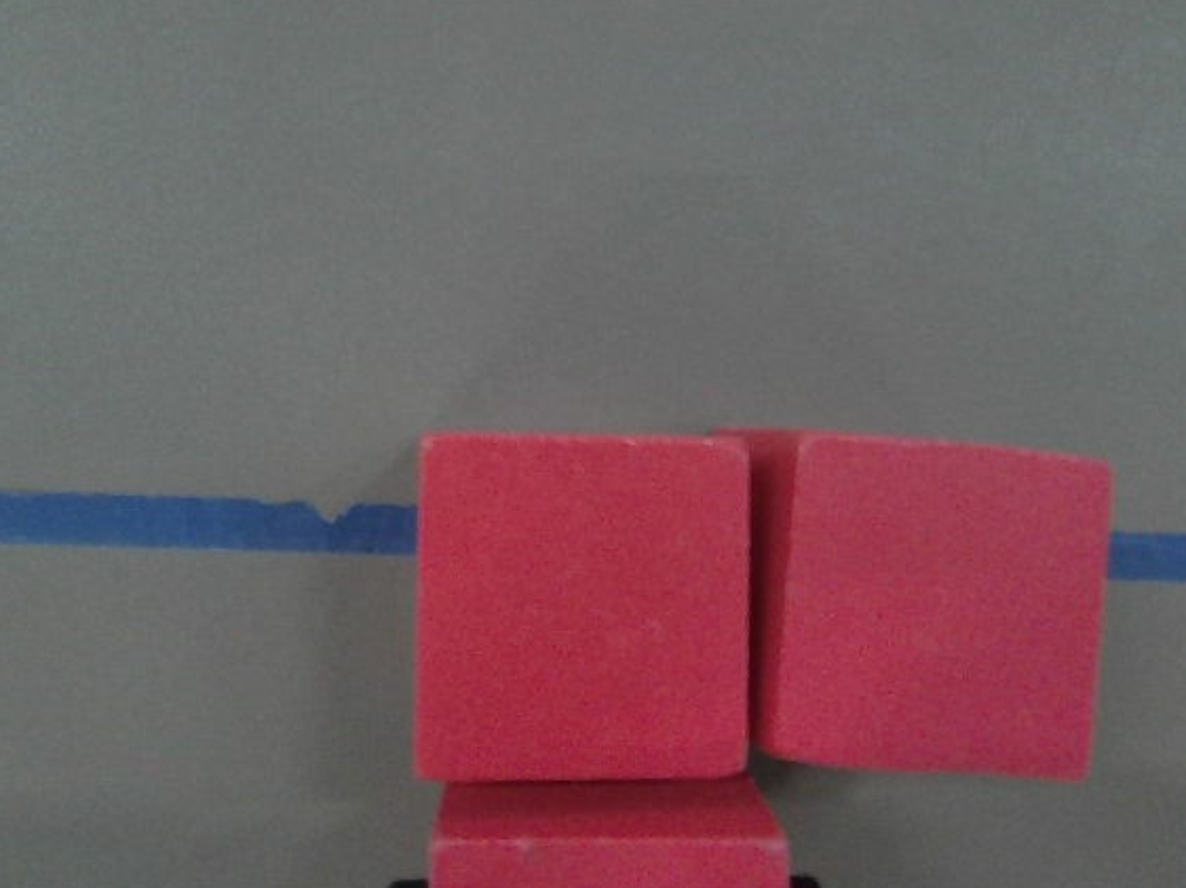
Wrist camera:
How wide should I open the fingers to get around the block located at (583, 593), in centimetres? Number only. 5.0
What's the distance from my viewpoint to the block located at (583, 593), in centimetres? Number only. 14.9
